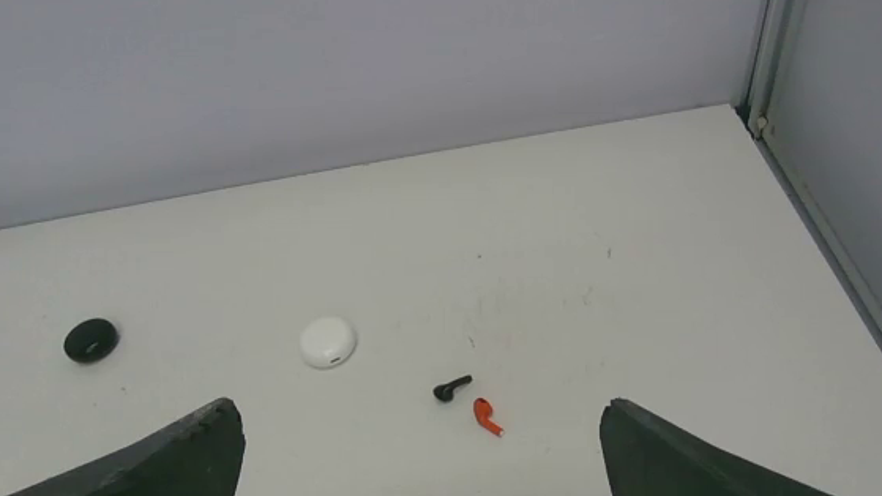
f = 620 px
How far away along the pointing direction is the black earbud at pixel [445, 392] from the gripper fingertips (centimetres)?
Around 18.7 cm

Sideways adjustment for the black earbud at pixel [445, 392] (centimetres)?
1.4 cm right

